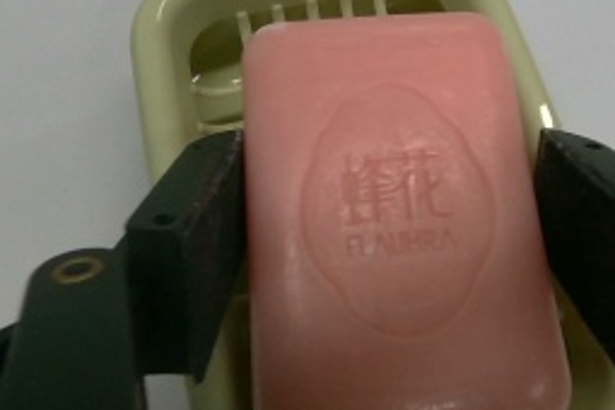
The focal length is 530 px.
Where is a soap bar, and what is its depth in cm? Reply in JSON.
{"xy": [403, 211], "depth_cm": 7.6}
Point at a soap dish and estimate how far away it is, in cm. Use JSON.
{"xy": [174, 30], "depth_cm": 11.7}
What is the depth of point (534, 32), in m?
0.154
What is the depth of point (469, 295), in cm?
7.3
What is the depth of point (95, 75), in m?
0.143
